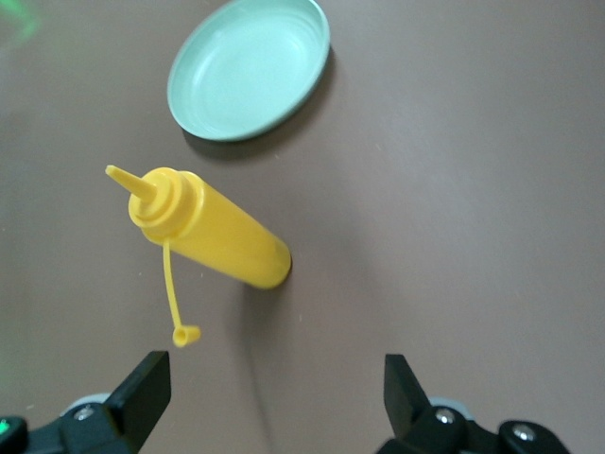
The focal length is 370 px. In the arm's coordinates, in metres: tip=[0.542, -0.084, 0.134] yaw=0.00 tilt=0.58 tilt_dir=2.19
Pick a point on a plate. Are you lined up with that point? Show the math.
Plate: at (249, 66)
Going straight down, the gripper lands at: (352, 360)
Gap right in the image ≈ -0.099 m
Gap up in the image ≈ 0.319 m
Image right, in the arm's axes = (cos(yaw), sin(yaw)) = (cos(0.00), sin(0.00)) = (1.000, 0.000)
Image up, in the arm's axes = (-sin(yaw), cos(yaw)) = (0.000, 1.000)
Move = gap right × image right + gap up × image up = -0.099 × (1.000, 0.000) + 0.319 × (0.000, 1.000) = (-0.099, 0.319) m
Goal = tip + move = (0.542, -0.084) + (-0.099, 0.319) = (0.443, 0.235) m
Length of the move = √((-0.099)² + 0.319²) = 0.334 m
Lined up (within 0.02 m)? 0.334 ≥ 0.02, so no
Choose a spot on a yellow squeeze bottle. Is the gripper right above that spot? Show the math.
Yellow squeeze bottle: at (180, 212)
Going straight down, the gripper lands at: (352, 360)
Gap right in the image ≈ -0.055 m
Gap up in the image ≈ 0.077 m
Image right, in the arm's axes = (cos(yaw), sin(yaw)) = (cos(0.00), sin(0.00)) = (1.000, 0.000)
Image up, in the arm's axes = (-sin(yaw), cos(yaw)) = (0.000, 1.000)
Move = gap right × image right + gap up × image up = -0.055 × (1.000, 0.000) + 0.077 × (0.000, 1.000) = (-0.055, 0.077) m
Goal = tip + move = (0.542, -0.084) + (-0.055, 0.077) = (0.487, -0.007) m
Length of the move = √((-0.055)² + 0.077²) = 0.095 m
Lined up (within 0.02 m)? 0.095 ≥ 0.02, so no
